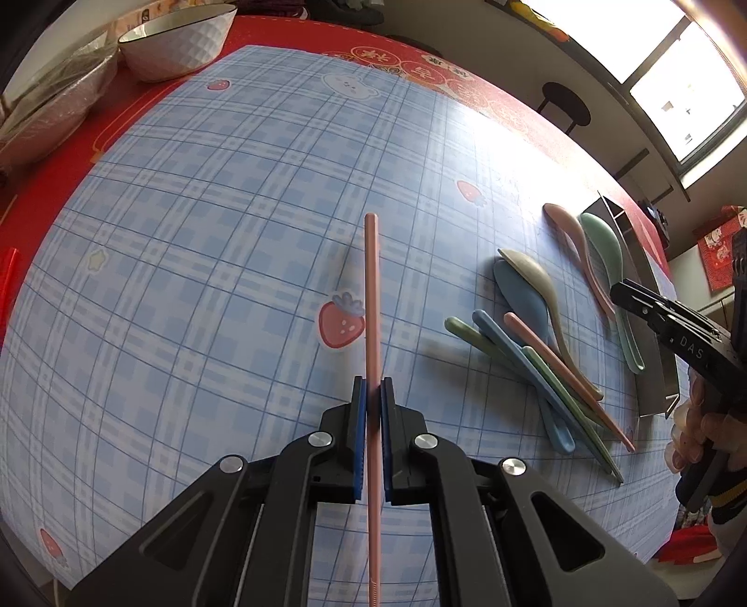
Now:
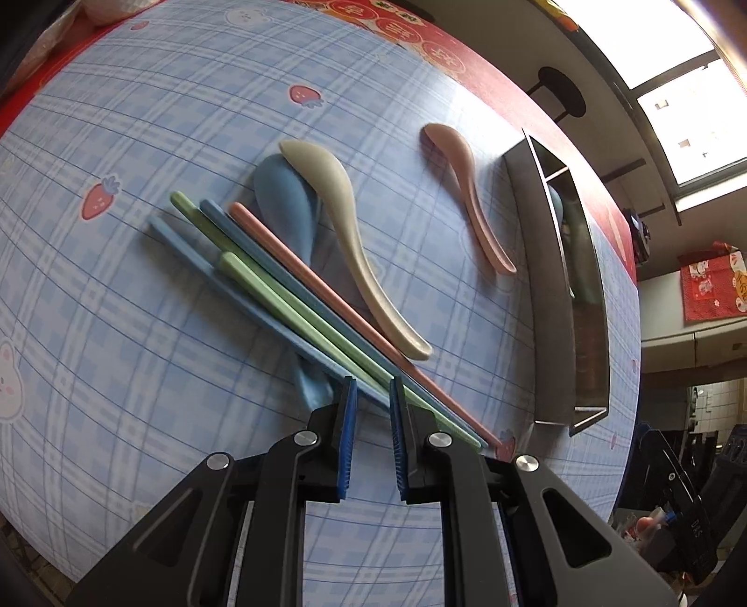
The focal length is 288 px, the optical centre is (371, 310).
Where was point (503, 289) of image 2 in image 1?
[613, 330]
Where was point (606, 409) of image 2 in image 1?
[678, 394]
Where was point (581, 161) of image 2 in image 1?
[613, 184]
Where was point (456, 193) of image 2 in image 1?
[578, 264]
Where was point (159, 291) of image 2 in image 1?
[457, 404]
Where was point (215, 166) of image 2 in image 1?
[453, 279]
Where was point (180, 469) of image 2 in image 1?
hidden
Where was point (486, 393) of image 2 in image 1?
[618, 406]
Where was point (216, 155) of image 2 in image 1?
[447, 266]
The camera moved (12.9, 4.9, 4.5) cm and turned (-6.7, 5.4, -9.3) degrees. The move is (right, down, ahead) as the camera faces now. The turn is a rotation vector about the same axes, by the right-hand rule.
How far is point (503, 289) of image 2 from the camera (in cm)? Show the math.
Same point in image 1: (613, 330)
Lens distortion: too large to triangulate
Depth ≈ 20.6 cm
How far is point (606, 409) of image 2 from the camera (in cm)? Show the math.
Same point in image 1: (678, 394)
Lens distortion: too large to triangulate
Depth ≈ 19.5 cm
